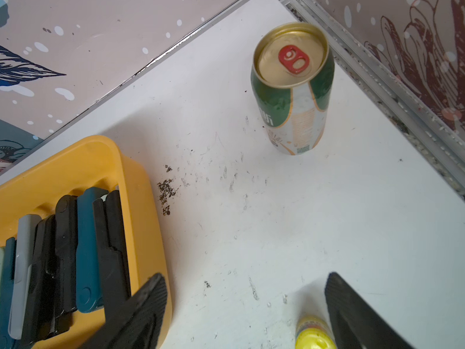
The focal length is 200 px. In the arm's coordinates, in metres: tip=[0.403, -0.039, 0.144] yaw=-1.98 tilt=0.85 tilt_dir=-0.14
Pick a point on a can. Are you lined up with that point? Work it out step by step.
Can: pixel (293, 68)
Going straight down, the gripper lands at: (281, 263)
Offset right in the picture ≈ 0.029 m
Offset up in the picture ≈ 0.126 m
Picture right, in the arm's axes = (cos(yaw), sin(yaw)) = (cos(-1.98), sin(-1.98)) = (-0.398, -0.917)
Picture up, in the arm's axes = (-sin(yaw), cos(yaw)) = (0.917, -0.398)
Move = offset right × picture right + offset up × picture up = 0.029 × (-0.398, -0.917) + 0.126 × (0.917, -0.398) = (0.104, -0.077) m
Goal = tip + move = (0.403, -0.039) + (0.104, -0.077) = (0.507, -0.116) m
Length of the move = √(0.104² + (-0.077)²) = 0.129 m
Lined up (within 0.02 m)? 0.129 ≥ 0.02, so no
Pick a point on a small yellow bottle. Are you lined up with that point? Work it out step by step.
Small yellow bottle: pixel (314, 336)
Going straight down, the gripper lands at: (281, 263)
Offset right in the picture ≈ 0.028 m
Offset up in the picture ≈ -0.048 m
Picture right, in the arm's axes = (cos(yaw), sin(yaw)) = (cos(-1.98), sin(-1.98)) = (-0.398, -0.917)
Picture up, in the arm's axes = (-sin(yaw), cos(yaw)) = (0.917, -0.398)
Move = offset right × picture right + offset up × picture up = 0.028 × (-0.398, -0.917) + (-0.048) × (0.917, -0.398) = (-0.055, -0.007) m
Goal = tip + move = (0.403, -0.039) + (-0.055, -0.007) = (0.348, -0.046) m
Length of the move = √((-0.055)² + (-0.007)²) = 0.055 m
Lined up (within 0.02 m)? 0.055 ≥ 0.02, so no
